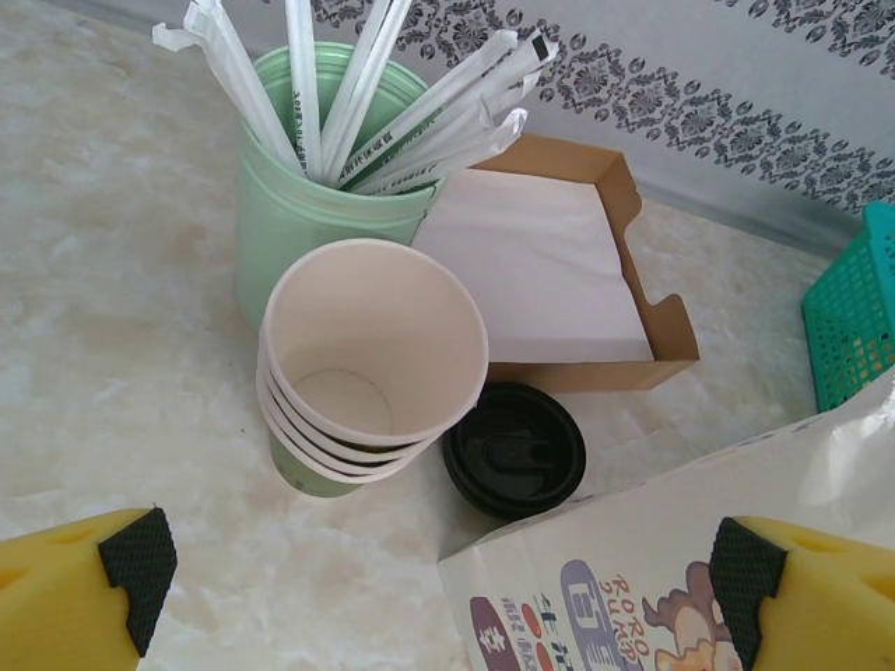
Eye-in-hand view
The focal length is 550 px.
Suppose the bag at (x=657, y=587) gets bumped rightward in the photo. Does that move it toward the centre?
no

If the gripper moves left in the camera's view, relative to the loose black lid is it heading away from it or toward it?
away from it

